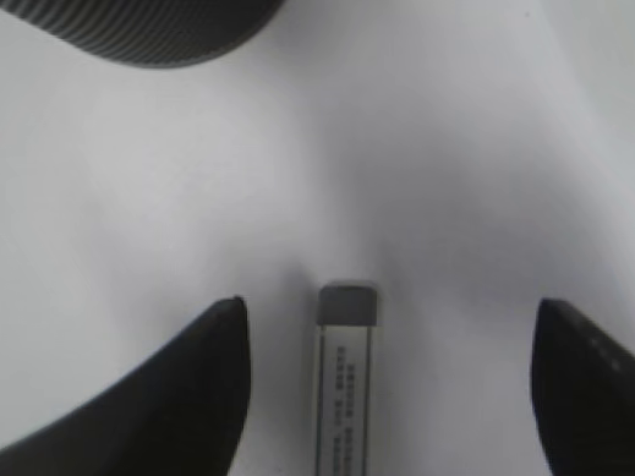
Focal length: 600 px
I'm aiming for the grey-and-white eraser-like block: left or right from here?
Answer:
Left
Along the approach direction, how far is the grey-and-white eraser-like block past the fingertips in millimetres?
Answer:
About 34 millimeters
